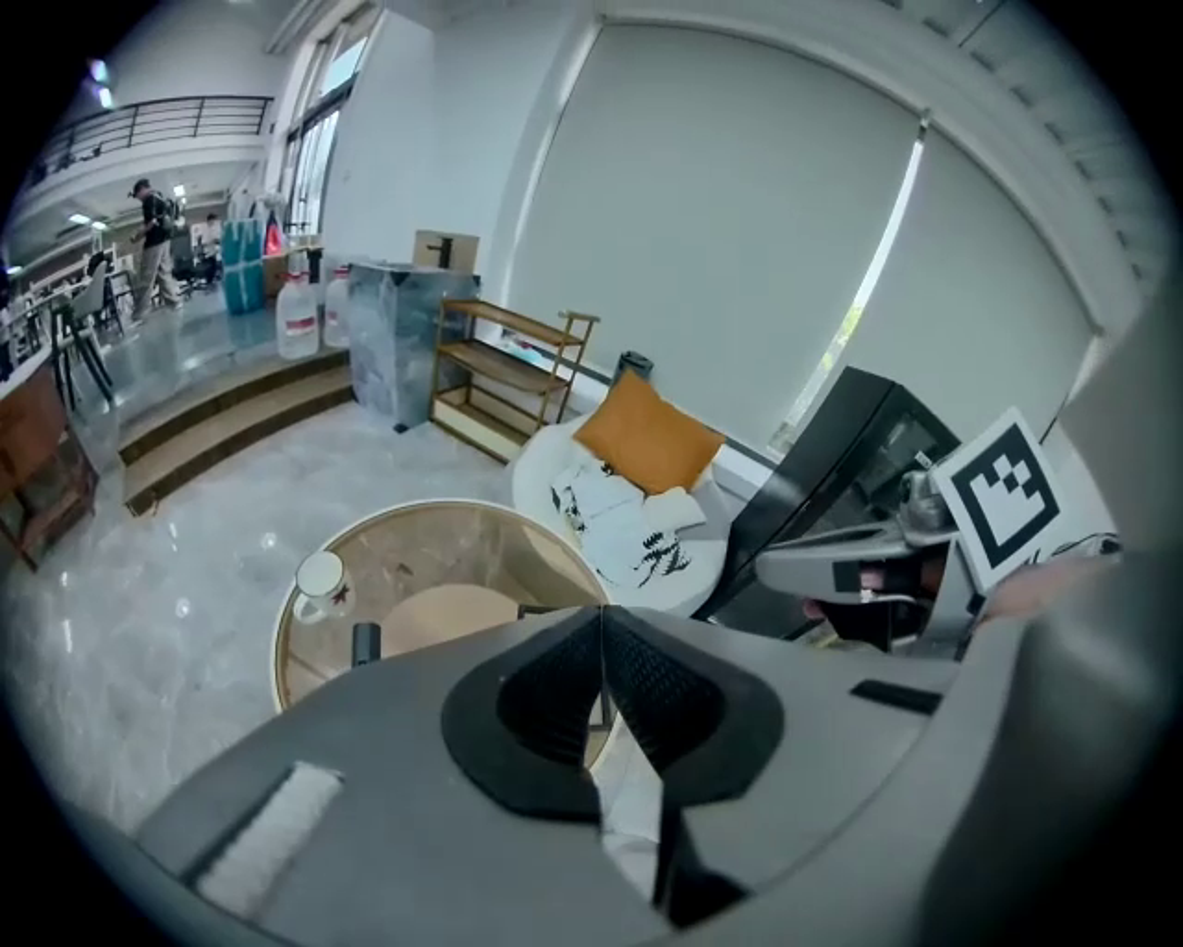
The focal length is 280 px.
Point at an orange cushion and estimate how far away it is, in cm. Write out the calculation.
Position in the image: (655, 444)
Opposite edges: (601, 404), (700, 476)
Size in pixels = sqrt((700 - 601)^2 + (476 - 404)^2) = 122 px
Physical size: about 52.1 cm
Distance from the camera = focal length * physical size / size in pixels = 280 * 52.1 / 122 = 119.6 cm
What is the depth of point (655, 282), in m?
1.203
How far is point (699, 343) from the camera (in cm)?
126.5
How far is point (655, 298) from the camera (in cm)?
124.2
